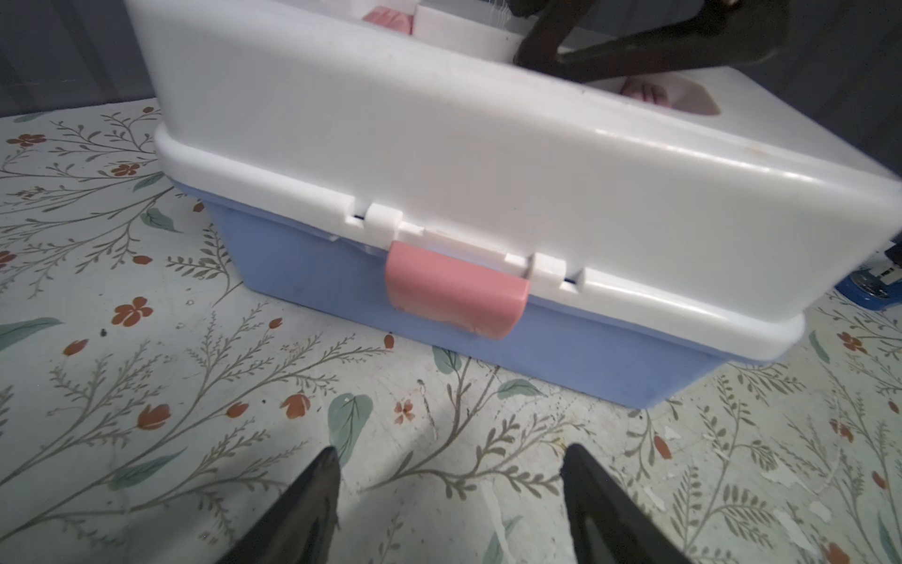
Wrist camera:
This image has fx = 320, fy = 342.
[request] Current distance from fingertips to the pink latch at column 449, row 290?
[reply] 2.0in.
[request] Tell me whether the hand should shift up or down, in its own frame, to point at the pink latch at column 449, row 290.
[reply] Up.
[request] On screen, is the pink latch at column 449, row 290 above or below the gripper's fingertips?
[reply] Above.
